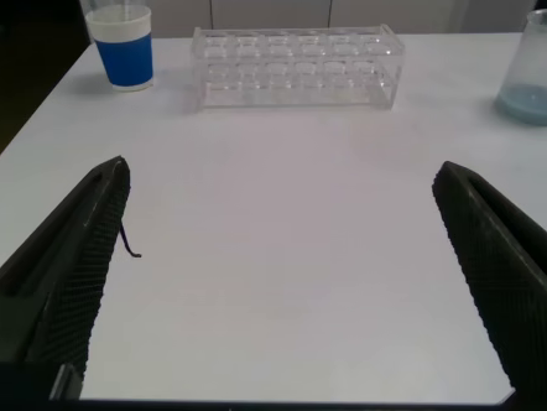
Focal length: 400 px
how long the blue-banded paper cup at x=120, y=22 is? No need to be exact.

about 10 cm

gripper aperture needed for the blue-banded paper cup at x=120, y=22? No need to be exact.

about 6 cm

